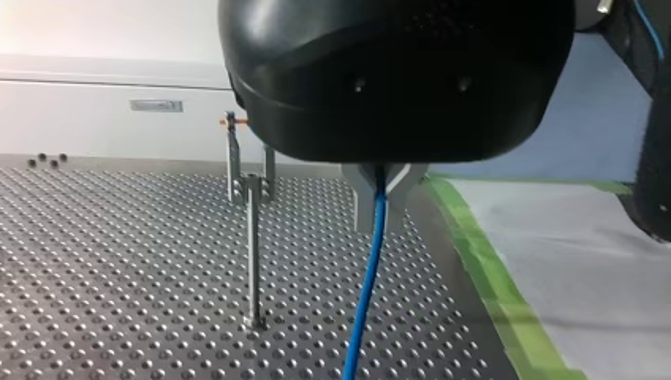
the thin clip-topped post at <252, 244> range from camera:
36 centimetres
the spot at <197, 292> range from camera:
42 centimetres
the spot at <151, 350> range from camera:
35 centimetres
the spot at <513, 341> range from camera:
39 centimetres
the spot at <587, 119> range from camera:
96 centimetres
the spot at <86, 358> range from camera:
34 centimetres
